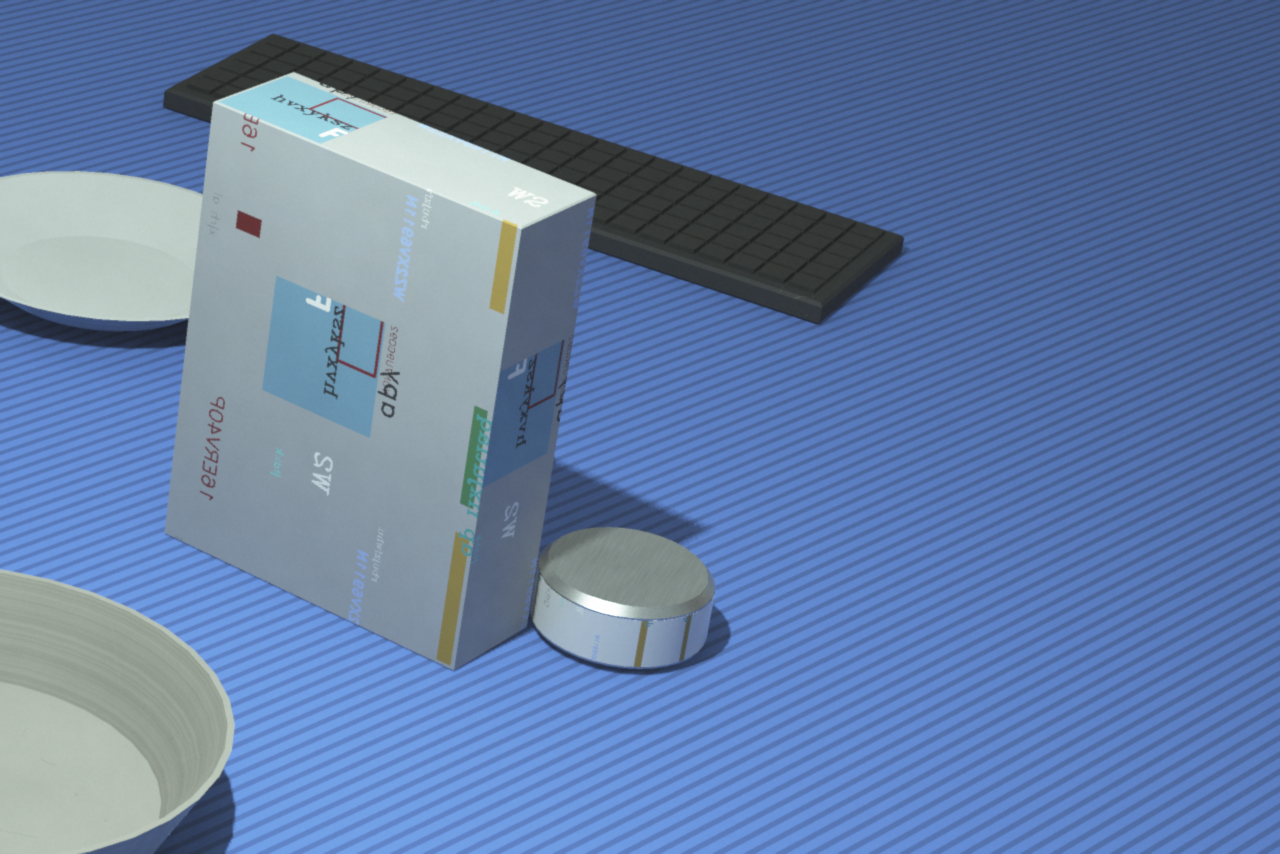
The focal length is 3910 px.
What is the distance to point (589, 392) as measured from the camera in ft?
6.879

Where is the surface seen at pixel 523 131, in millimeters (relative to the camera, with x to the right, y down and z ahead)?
(-71, -179, 2367)

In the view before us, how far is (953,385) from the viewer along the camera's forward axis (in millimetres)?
2176

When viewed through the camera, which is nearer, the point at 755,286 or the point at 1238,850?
the point at 1238,850

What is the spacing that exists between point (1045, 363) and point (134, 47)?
24.42 inches

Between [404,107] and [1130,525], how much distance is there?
568 millimetres

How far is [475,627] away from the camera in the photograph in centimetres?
181.2

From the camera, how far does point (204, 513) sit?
1866 millimetres

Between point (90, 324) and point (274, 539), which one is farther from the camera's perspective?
point (90, 324)

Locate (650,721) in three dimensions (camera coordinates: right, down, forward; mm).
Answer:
(5, 135, 1797)

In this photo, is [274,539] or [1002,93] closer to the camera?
[274,539]

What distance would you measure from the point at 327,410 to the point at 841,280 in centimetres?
52.0

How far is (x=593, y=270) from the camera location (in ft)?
7.352

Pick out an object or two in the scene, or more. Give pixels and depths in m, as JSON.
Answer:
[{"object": "can", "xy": [622, 599], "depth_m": 1.823}, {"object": "keyboard", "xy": [627, 183], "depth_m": 2.319}]

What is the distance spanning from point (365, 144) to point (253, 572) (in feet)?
0.741

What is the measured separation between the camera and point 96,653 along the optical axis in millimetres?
1725

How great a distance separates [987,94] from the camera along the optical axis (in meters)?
2.595

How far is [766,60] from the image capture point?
2588 millimetres
